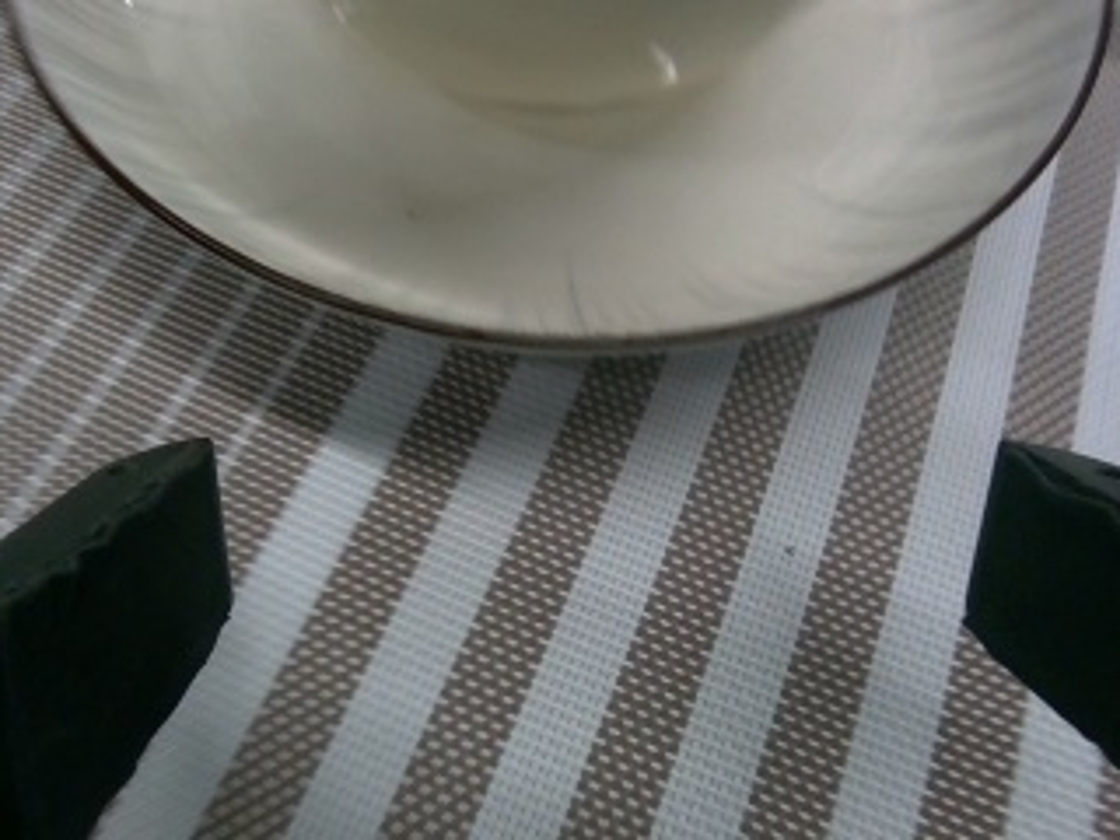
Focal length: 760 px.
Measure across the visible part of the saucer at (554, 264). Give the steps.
True size ≈ 12.7 cm
Edges: (113, 174), (1037, 174)
Size in pixels = 1037 - 113 = 924 px
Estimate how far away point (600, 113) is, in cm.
13.7
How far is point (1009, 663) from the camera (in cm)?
8.2
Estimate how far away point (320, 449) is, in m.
0.122
